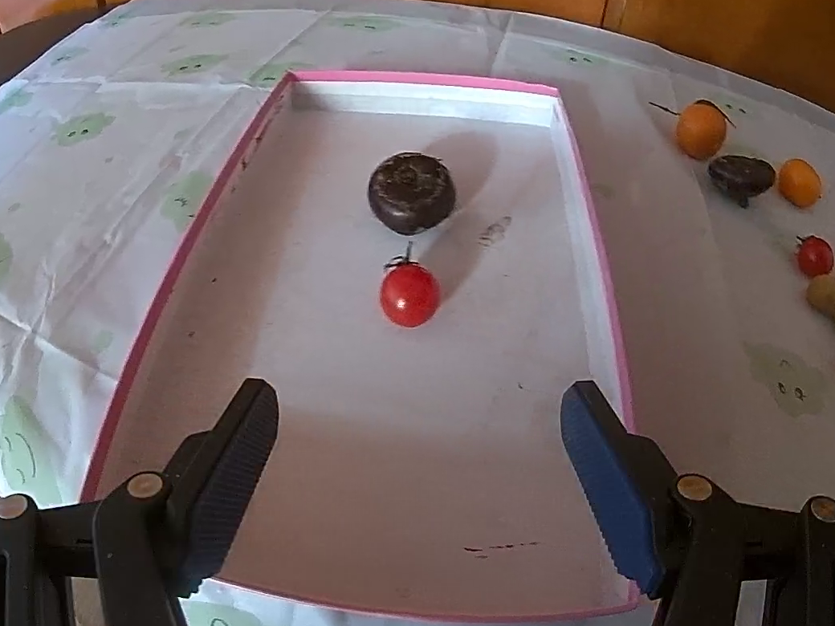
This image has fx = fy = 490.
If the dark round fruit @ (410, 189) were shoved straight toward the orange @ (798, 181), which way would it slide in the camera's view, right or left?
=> Right
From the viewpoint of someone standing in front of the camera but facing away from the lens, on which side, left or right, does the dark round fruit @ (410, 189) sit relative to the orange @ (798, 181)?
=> Left
